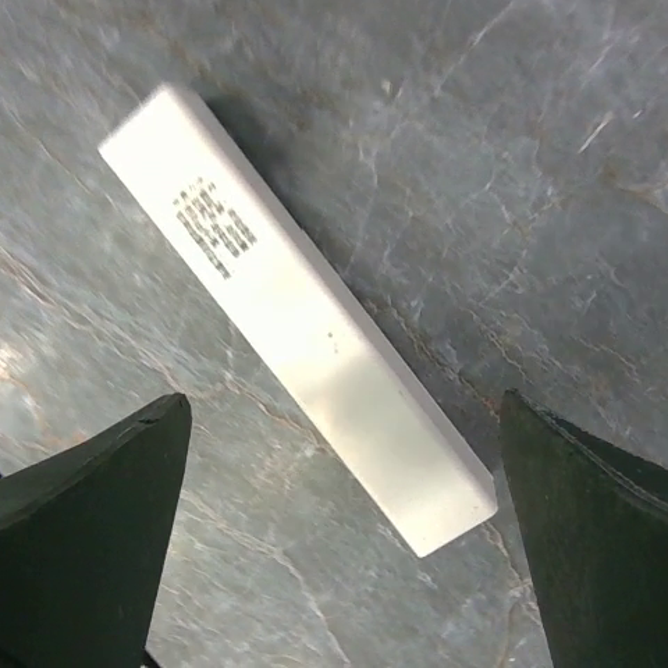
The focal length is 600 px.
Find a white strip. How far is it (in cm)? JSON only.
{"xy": [171, 153], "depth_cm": 16.5}
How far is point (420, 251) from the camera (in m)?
0.18
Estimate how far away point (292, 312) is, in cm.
17.0
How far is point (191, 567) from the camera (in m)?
0.22
